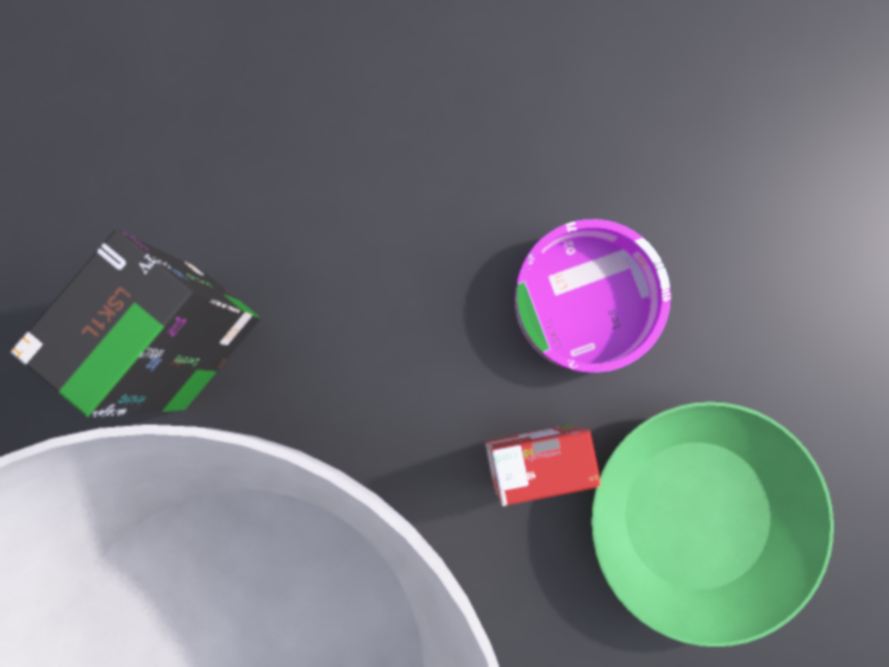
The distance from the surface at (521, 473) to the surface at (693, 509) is 10 cm.
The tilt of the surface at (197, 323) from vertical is 0 degrees.
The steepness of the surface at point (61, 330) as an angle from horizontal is 0 degrees.
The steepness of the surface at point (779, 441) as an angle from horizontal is 56 degrees.
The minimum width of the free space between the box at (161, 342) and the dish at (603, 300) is 12 cm.
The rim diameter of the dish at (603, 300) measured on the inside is 6 cm.
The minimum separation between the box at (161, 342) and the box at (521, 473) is 12 cm.
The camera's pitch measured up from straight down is 4 degrees.
